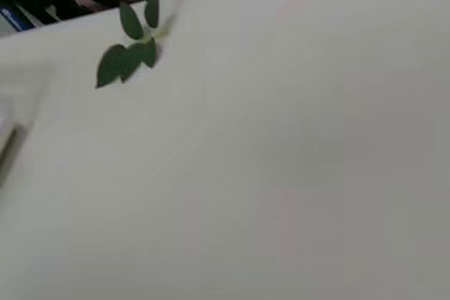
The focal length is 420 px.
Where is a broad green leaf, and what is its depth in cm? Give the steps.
Position in the image: (131, 26)
Opposite edges: (121, 3), (137, 39)
Size in pixels = sqrt((137 - 121)^2 + (39 - 3)^2) = 39 px
Physical size: about 5.6 cm
Distance from the camera = focal length * physical size / size in pixels = 420 * 5.6 / 39 = 60.3 cm
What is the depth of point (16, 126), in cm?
69.7
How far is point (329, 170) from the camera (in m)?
0.342
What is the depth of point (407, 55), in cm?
34.1
